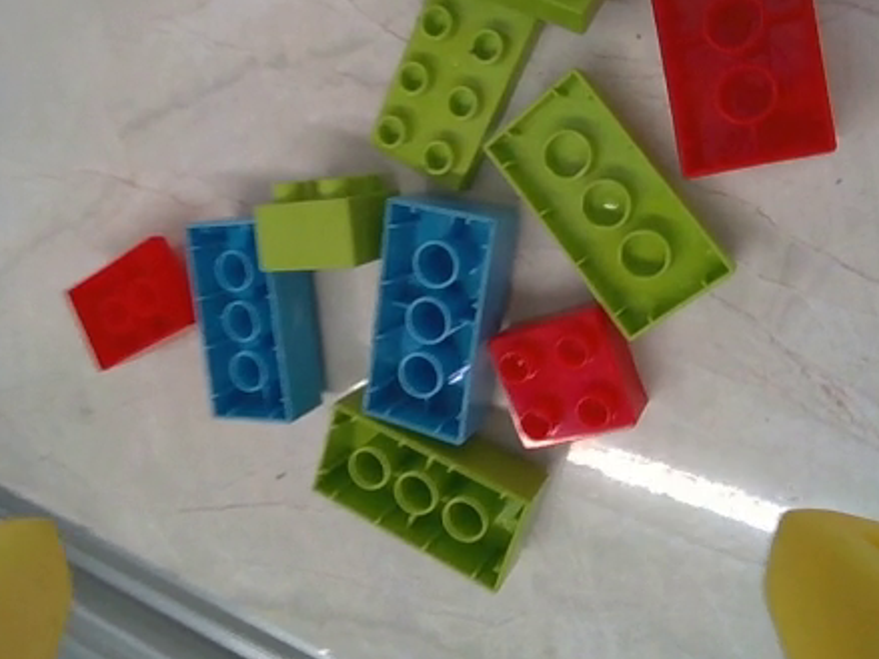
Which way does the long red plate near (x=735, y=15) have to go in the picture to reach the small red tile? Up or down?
down
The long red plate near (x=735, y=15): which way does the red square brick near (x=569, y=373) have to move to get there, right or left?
right
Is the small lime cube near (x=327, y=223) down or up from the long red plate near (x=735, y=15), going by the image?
down
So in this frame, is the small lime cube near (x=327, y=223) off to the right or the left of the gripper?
left
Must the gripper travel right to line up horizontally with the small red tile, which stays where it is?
No.
